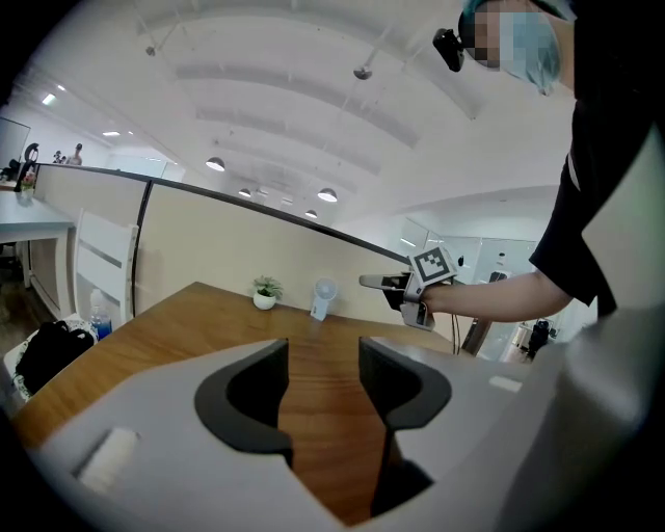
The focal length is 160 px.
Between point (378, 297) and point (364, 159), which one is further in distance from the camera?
point (364, 159)

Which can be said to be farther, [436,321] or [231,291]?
[436,321]

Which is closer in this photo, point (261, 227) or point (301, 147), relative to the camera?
point (261, 227)

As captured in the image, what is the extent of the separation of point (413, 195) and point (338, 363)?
10.541 ft

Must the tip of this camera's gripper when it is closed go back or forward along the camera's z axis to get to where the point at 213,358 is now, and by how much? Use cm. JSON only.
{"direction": "back", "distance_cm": 4.5}

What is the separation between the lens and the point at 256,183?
17.364ft

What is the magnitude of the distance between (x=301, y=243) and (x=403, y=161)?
3867mm

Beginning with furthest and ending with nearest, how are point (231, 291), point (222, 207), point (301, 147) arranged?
point (301, 147) → point (231, 291) → point (222, 207)

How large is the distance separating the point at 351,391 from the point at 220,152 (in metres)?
6.09

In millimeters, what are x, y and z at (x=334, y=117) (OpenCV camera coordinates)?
(77, -3016, 2533)

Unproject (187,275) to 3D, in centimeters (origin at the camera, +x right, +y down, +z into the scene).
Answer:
(-44.1, 3.6, 38.5)

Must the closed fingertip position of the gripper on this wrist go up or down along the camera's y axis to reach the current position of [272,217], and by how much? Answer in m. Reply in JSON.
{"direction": "up", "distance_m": 0.189}

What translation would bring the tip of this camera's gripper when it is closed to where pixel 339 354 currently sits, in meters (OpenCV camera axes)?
(0.012, 0.147, 0.207)

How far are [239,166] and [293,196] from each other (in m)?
2.25

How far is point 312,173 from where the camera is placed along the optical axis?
4453mm

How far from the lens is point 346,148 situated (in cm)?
329.2

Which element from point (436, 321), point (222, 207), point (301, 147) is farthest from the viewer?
point (301, 147)

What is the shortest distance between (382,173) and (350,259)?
430.8cm

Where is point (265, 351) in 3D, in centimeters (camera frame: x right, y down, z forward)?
(-4.0, 5.4, 8.5)

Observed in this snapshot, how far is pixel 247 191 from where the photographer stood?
5.15 meters

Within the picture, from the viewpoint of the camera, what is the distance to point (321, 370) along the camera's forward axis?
25.4 centimetres

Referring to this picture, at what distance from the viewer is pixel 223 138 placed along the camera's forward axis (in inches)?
125.56

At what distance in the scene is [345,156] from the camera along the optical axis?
355.8 centimetres

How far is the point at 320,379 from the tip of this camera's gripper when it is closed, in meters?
0.19

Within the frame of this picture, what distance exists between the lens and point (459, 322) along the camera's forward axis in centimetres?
78.6

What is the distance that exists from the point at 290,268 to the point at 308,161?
15.225 ft

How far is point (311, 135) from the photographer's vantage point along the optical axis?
309.1 cm
